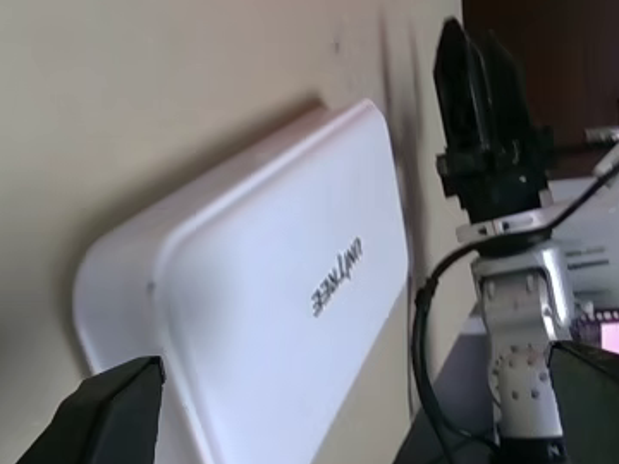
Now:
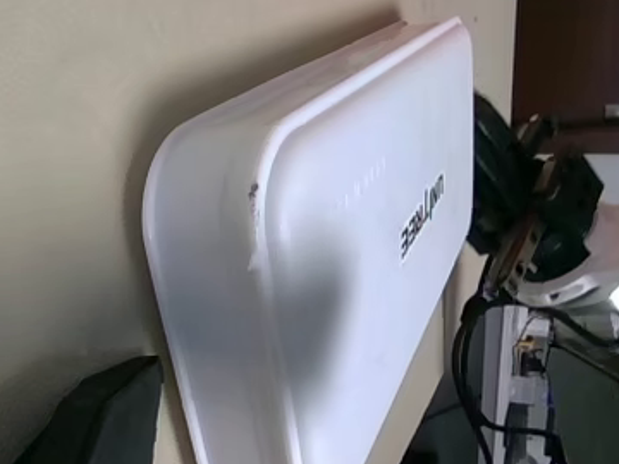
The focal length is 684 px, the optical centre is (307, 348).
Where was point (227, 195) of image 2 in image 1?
[132, 294]
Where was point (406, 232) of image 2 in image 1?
[318, 294]
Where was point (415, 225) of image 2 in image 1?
[328, 287]
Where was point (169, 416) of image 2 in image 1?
out of view
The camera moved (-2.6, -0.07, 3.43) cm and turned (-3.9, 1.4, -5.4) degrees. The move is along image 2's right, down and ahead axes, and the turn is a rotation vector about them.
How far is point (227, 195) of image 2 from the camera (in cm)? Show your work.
Match in image 1: (132, 294)
Lens distortion: small
Without the rotation = (132, 294) rotated by (3.9, -1.4, 5.4) degrees = (121, 229)
Disparity in x = 121 - 227 = -106 px
Pixels from centre = 121 - 307 = -186 px
Depth = (focal length * move right - pixels from centre * move ahead) / disparity = (684 * (-2.6) - (-186) * 3.43) / (-106) = (-1778.4 - (-637.98)) / (-106) = -1140.42 / (-106) = 10.8 cm
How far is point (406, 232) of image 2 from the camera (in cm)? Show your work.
Match in image 1: (318, 294)
Lens distortion: small
Without the rotation = (318, 294) rotated by (3.9, -1.4, 5.4) degrees = (309, 247)
Disparity in x = 309 - 406 = -97 px
Pixels from centre = 309 - 307 = 2 px
Depth = (focal length * move right - pixels from centre * move ahead) / disparity = (684 * (-2.6) - 2 * 3.43) / (-97) = (-1778.4 - 6.86) / (-97) = -1785.26 / (-97) = 18.4 cm
